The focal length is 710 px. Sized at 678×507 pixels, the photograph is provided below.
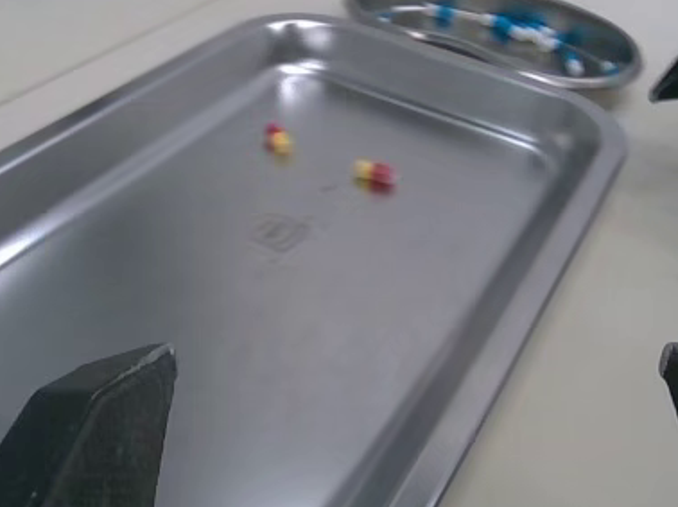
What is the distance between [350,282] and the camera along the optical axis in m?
0.27

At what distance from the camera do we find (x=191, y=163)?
326 mm

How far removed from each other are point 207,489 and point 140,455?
0.402 feet

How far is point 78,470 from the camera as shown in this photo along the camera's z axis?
67mm

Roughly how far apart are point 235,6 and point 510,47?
17.5cm

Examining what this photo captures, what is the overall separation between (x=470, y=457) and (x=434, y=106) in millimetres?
215

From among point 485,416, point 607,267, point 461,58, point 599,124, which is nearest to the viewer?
point 485,416

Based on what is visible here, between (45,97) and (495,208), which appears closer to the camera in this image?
(495,208)

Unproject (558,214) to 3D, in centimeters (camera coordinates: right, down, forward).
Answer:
(9.3, -1.7, 29.7)

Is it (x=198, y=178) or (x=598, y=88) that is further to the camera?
(x=598, y=88)

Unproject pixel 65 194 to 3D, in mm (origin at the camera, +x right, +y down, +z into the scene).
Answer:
(-110, -24, 291)

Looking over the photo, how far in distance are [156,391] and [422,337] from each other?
167 mm

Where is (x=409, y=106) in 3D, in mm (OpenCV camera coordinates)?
(38, -77, 379)

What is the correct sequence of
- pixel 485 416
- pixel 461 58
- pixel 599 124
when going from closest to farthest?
1. pixel 485 416
2. pixel 599 124
3. pixel 461 58

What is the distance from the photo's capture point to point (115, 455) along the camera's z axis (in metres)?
0.08

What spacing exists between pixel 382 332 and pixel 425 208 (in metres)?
0.08

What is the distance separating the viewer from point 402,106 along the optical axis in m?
0.38

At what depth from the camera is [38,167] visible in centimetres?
28.3

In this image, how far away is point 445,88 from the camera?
373 mm

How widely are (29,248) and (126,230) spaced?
3.6 centimetres

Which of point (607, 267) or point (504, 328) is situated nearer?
point (504, 328)

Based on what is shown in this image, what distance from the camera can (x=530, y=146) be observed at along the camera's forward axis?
1.156 ft

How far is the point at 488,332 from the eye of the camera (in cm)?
23.4
